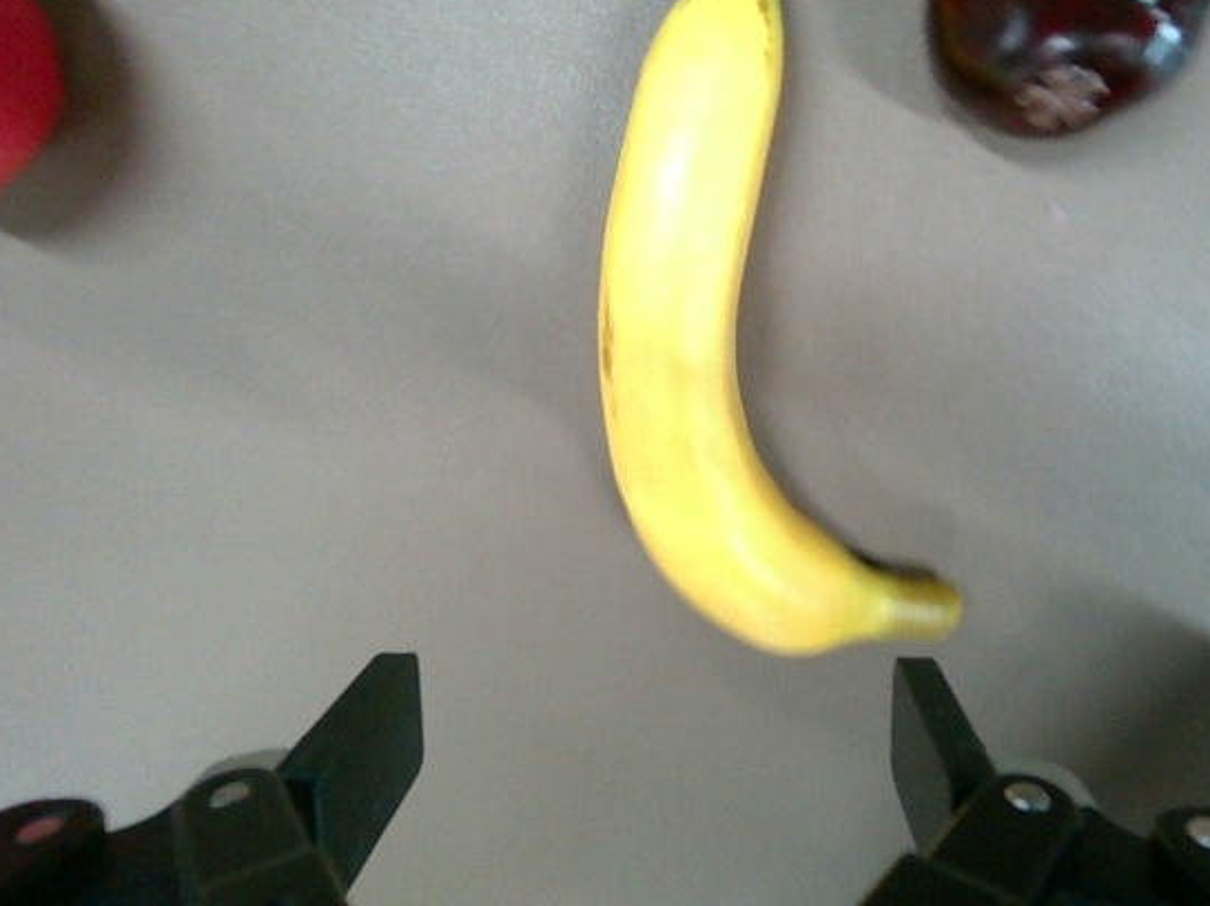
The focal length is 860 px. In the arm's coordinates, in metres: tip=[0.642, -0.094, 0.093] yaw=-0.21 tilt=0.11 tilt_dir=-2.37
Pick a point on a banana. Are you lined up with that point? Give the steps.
Banana: at (725, 534)
Spot straight below the gripper: (686, 571)
Error right in the image ≈ 0.010 m
Error up in the image ≈ 0.010 m
Image right, in the arm's axes = (cos(yaw), sin(yaw)) = (cos(-0.21), sin(-0.21)) = (0.978, -0.208)
Image up, in the arm's axes = (-sin(yaw), cos(yaw)) = (0.208, 0.978)
Move = error right × image right + error up × image up = 0.010 × (0.978, -0.208) + 0.010 × (0.208, 0.978) = (0.012, 0.008) m
Target = tip + move = (0.642, -0.094) + (0.012, 0.008) = (0.654, -0.086) m
Length of the move = √(0.012² + 0.008²) = 0.014 m
Lined up (within 0.02 m)? 0.014 < 0.02, so yes
